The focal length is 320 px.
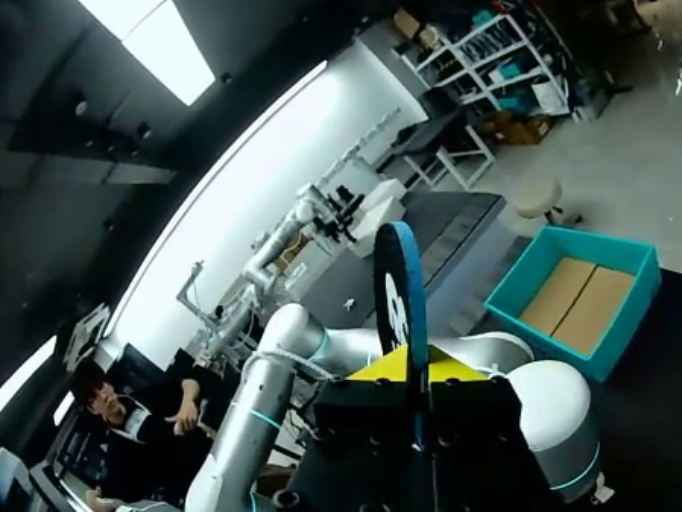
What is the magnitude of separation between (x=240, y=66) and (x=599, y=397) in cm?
510.7

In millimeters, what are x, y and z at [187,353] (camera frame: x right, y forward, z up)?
(-2739, 4928, -1674)

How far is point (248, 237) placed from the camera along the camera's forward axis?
4.70 meters

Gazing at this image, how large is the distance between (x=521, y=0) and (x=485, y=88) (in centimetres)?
146.8

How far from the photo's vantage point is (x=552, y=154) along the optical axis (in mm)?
2507

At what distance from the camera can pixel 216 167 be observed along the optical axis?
168.92 inches

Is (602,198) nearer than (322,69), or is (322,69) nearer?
(602,198)

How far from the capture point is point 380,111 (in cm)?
450.5

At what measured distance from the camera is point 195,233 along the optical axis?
460.0 cm

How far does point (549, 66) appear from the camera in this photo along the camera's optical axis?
2.30m

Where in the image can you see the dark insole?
(400, 289)

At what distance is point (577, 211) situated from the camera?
182.0cm

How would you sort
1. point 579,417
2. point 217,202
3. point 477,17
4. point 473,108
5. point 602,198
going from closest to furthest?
point 579,417
point 602,198
point 477,17
point 473,108
point 217,202

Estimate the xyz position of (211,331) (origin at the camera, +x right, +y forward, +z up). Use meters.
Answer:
(-0.900, 2.019, -0.515)

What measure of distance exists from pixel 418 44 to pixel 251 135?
9.583ft

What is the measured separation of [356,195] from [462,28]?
8.126 feet

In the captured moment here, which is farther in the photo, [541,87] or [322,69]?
[322,69]

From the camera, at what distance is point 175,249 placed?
460.3 cm
